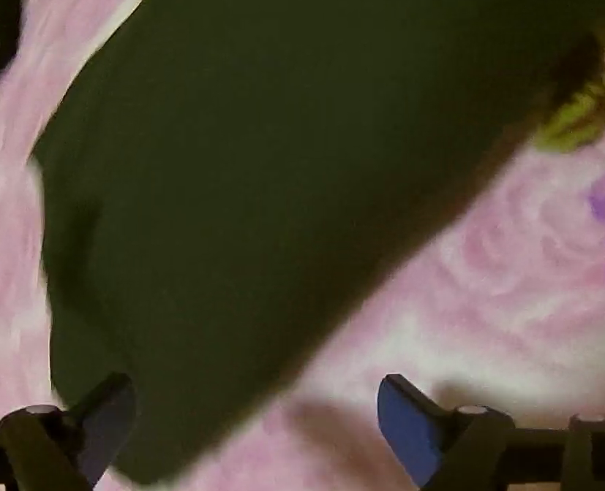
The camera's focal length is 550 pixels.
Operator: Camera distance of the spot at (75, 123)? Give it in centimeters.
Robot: approx. 32.0 centimeters
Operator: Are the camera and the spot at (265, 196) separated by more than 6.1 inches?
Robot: yes
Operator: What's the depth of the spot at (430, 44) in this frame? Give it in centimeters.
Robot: approx. 20.2 centimeters
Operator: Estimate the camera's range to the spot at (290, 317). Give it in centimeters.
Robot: approx. 21.8 centimeters
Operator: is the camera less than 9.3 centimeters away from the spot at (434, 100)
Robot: no
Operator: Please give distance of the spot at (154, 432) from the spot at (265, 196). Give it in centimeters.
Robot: approx. 11.8 centimeters
